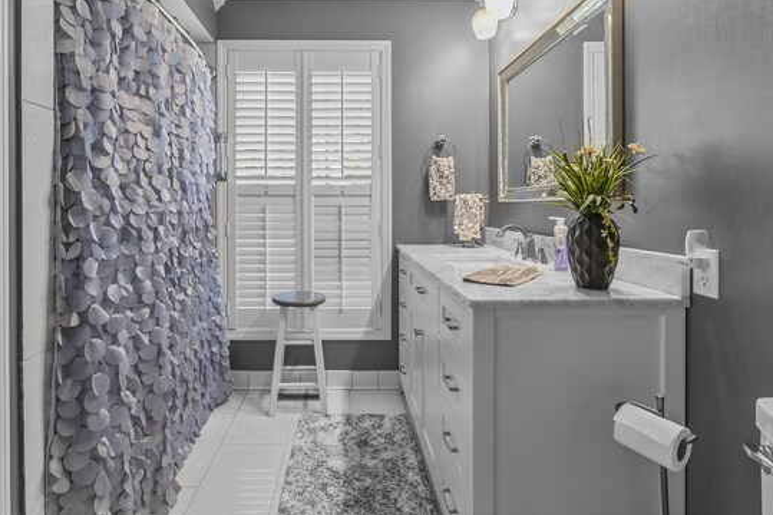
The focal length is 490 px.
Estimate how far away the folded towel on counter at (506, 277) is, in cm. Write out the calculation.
Edges: (463, 276), (539, 275)
Real size ≈ 24.8 cm
Size in the image = √((539 - 463)² + (276 - 275)²) = 76 px
Distance = focal length · real size / size in the image = 490 · 24.8 / 76 = 159.9 cm
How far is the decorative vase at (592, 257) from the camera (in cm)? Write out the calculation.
Edges: (592, 214), (592, 290)
Real size ≈ 22.1 cm
Size in the image = 290 - 214 = 76 px
Distance = focal length · real size / size in the image = 490 · 22.1 / 76 = 142.5 cm
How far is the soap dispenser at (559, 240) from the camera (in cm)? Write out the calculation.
Edges: (557, 216), (562, 271)
Real size ≈ 21.1 cm
Size in the image = √((562 - 557)² + (271 - 216)²) = 55 px
Distance = focal length · real size / size in the image = 490 · 21.1 / 55 = 188.0 cm
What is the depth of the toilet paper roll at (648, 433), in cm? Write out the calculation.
Edges: (613, 416), (690, 455)
Real size ≈ 18.8 cm
Size in the image = √((690 - 613)² + (455 - 416)²) = 86 px
Distance = focal length · real size / size in the image = 490 · 18.8 / 86 = 107.1 cm
